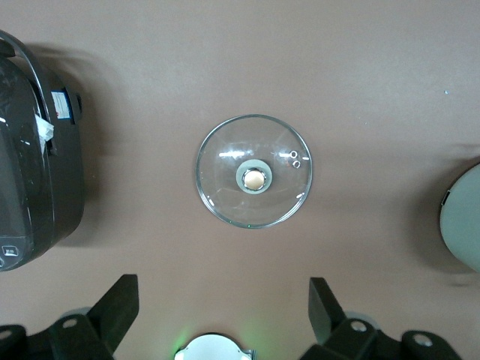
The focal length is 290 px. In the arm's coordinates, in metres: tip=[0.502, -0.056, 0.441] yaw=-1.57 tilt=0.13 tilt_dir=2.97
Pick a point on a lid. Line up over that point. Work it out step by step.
Lid: at (253, 169)
Going straight down, the gripper lands at: (241, 170)
Error right in the picture: about 0.024 m
Error up in the picture: about 0.003 m
Picture right, in the arm's axes = (cos(yaw), sin(yaw)) = (cos(-1.57), sin(-1.57)) = (0.001, -1.000)
Picture up, in the arm's axes = (-sin(yaw), cos(yaw)) = (1.000, 0.001)
Move = error right * picture right + error up * picture up = 0.024 * (0.001, -1.000) + 0.003 * (1.000, 0.001) = (0.003, -0.024) m
New position = tip + move = (0.502, -0.056) + (0.003, -0.024) = (0.505, -0.080) m
Length of the move = sqrt(0.003^2 + (-0.024)^2) = 0.024 m
Already lined up (within 0.02 m)? 0.024 >= 0.02, so no
